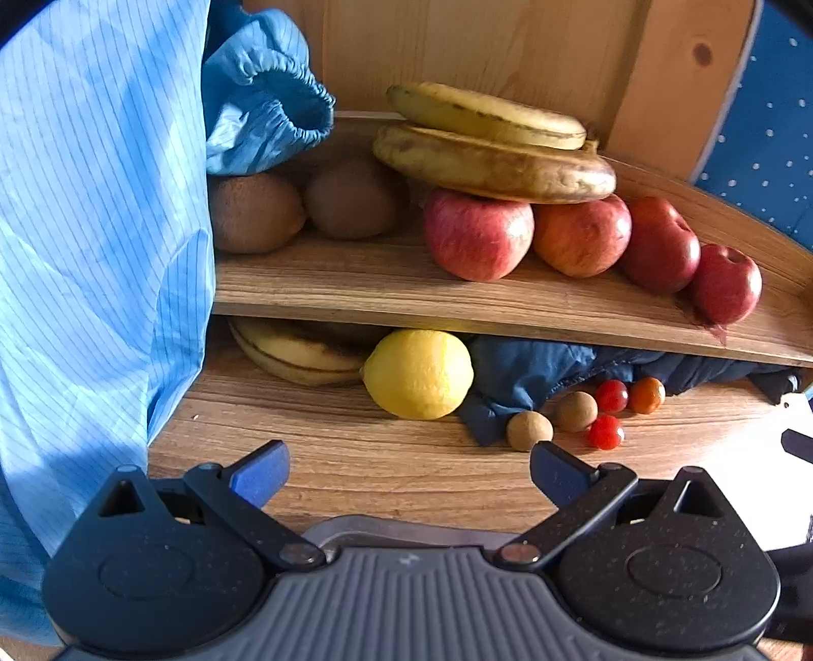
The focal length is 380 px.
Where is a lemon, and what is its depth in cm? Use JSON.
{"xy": [419, 375], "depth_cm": 20.8}
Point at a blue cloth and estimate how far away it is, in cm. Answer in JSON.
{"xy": [518, 372], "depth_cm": 22.5}
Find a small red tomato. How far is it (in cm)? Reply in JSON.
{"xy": [605, 432], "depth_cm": 22.7}
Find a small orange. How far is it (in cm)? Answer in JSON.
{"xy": [648, 393], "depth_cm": 24.2}
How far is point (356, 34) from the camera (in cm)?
17.8
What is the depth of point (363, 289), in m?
0.210
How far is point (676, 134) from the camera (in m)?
0.200
